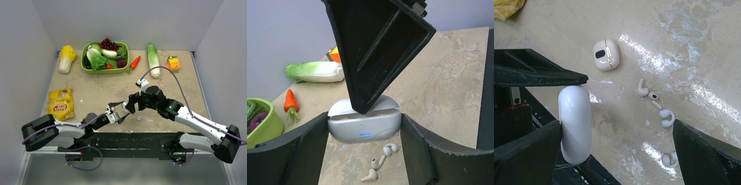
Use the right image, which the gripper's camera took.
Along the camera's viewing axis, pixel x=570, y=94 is 0.147 m out.
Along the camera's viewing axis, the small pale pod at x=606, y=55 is 0.326 m out.
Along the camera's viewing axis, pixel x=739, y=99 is 0.271 m out.
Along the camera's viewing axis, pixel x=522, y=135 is 0.202 m out.
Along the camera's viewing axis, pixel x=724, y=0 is 0.295 m out.
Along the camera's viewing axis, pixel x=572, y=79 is 0.150 m out.
